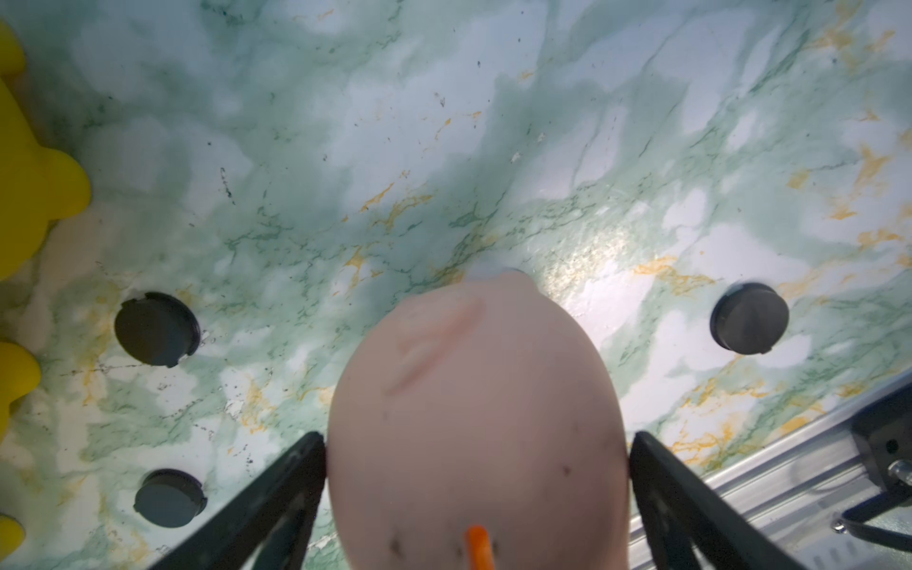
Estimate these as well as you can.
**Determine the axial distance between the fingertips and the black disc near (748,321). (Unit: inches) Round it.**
3 in in the pointing direction.

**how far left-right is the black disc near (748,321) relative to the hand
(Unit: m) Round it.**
Looks like 0.14 m to the right.

